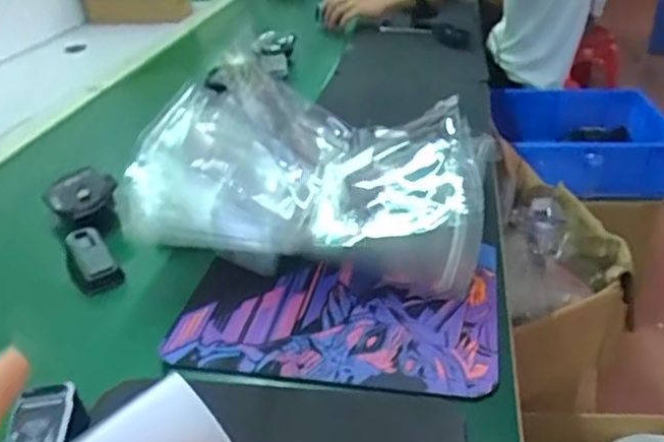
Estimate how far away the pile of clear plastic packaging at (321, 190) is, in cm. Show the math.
Edges: (140, 136), (484, 201)
Real size ≈ 39.7 cm
Size in the image = √((484 - 140)² + (201 - 136)²) = 350 px
Focal length ≈ 630 px
Distance = focal length × real size / size in the image = 630 × 39.7 / 350 = 71.5 cm
